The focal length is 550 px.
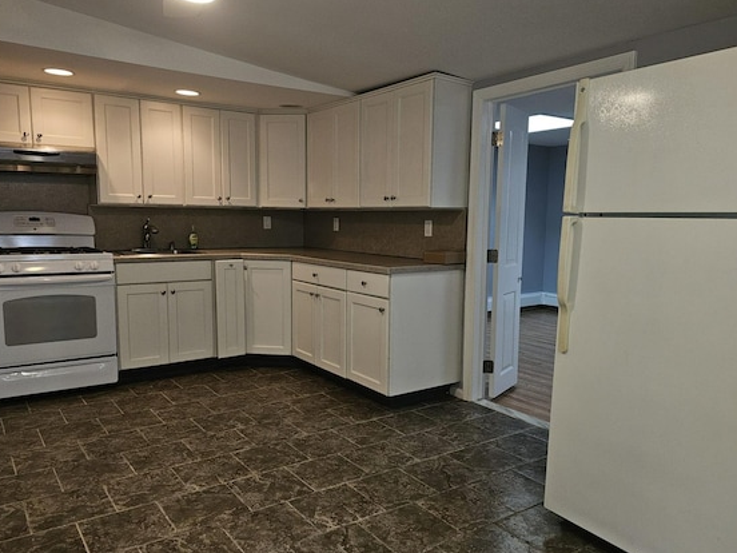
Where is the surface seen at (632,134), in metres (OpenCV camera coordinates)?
(0.90, -0.49, 1.89)

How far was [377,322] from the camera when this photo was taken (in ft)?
11.5

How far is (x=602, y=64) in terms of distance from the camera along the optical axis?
286 cm

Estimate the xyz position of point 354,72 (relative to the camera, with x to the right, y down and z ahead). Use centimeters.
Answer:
(-9, -134, 363)

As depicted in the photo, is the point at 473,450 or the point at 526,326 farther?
the point at 526,326

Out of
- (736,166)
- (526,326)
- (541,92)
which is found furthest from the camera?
(526,326)

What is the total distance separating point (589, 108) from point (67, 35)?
2792 millimetres

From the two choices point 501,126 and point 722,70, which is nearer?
point 722,70

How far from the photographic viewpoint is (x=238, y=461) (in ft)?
9.06

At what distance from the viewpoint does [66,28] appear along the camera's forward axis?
306 cm

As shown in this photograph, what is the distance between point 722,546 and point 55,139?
4384 mm

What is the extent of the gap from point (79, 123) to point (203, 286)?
1461 millimetres

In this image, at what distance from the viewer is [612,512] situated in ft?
6.55

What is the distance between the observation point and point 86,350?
373cm

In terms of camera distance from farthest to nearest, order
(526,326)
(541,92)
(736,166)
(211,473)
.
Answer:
(526,326)
(541,92)
(211,473)
(736,166)

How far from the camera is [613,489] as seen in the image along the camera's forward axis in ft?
6.52

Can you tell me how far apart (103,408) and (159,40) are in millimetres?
2335

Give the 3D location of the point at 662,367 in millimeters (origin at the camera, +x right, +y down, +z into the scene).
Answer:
(987, 307, 1831)

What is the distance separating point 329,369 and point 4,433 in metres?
2.02

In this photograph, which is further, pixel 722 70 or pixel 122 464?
pixel 122 464

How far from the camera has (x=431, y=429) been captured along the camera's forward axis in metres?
3.23

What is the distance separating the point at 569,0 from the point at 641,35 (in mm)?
585

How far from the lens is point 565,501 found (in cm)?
216
